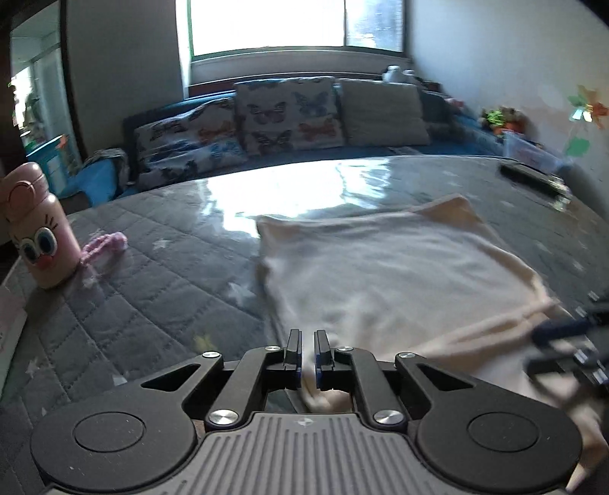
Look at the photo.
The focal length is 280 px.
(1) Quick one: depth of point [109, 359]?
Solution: 18.6 centimeters
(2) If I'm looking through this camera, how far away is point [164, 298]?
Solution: 24.1 centimeters
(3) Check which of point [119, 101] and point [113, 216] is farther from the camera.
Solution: point [119, 101]
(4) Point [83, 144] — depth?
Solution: 134.7 centimeters
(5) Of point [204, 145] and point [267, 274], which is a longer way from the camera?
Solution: point [204, 145]
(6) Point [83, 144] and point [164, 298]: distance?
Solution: 198.3 centimeters
